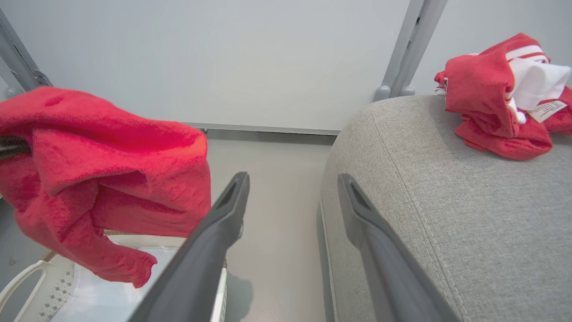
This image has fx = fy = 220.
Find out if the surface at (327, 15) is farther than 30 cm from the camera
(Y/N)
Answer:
Y
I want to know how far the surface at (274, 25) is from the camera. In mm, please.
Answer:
Depth: 506 mm.
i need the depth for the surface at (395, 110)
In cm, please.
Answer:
Approximately 32 cm.
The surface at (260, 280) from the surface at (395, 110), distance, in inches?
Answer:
They're about 16 in apart.
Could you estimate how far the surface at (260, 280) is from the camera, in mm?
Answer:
It's about 456 mm away.
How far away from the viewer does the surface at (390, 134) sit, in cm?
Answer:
Roughly 29 cm from the viewpoint.
